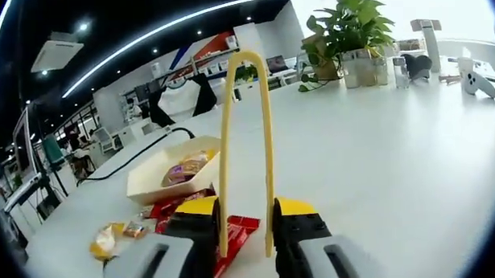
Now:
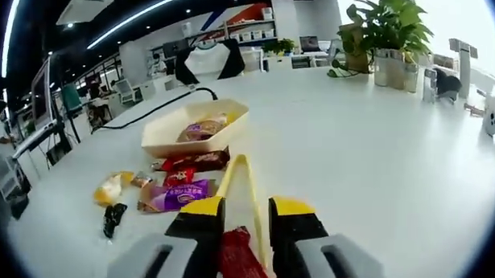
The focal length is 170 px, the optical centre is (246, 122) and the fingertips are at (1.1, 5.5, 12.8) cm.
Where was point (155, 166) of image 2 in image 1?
[144, 214]
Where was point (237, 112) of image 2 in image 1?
[215, 147]
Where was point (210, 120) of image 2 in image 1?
[191, 160]
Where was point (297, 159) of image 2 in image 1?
[285, 181]
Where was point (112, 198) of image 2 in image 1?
[107, 250]
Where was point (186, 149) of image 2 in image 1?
[171, 193]
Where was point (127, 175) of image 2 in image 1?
[118, 226]
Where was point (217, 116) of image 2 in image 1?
[197, 155]
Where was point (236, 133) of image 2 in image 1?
[218, 169]
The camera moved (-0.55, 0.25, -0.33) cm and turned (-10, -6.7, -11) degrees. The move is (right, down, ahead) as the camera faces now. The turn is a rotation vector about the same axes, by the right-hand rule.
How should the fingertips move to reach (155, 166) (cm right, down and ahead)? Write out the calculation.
Match in image 1: (144, 214)
Lens distortion: too large to triangulate
Depth by eye ≈ 21.3 cm
Right of the camera ≈ -13.0 cm
Down from the camera ≈ 6.4 cm
From the fingertips = (right, down, depth) - fingertips = (-13.0, 6.4, 21.3) - (1.1, 5.5, 12.8) = (-14.1, 0.9, 8.5) cm
Between the fingers? no
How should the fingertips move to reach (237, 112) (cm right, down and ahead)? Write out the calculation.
Match in image 1: (215, 147)
Lens distortion: small
Without the rotation = (215, 147) rotated by (10, 6.7, 11) degrees = (234, 113)
Parallax in x = 234 - 237 = -3 px, too small to triangulate
Depth by eye ≈ 32.2 cm
Right of the camera = (x - centre x) × depth / focal length = (237 - 246) × 32.2 / 170 = -1.7 cm
Down from the camera = (y - centre y) × depth / focal length = (112 - 122) × 32.2 / 170 = -1.9 cm
From the fingertips = (right, down, depth) - fingertips = (-1.7, -1.9, 32.2) - (1.1, 5.5, 12.8) = (-2.8, -7.4, 19.4) cm
Between the fingers? no
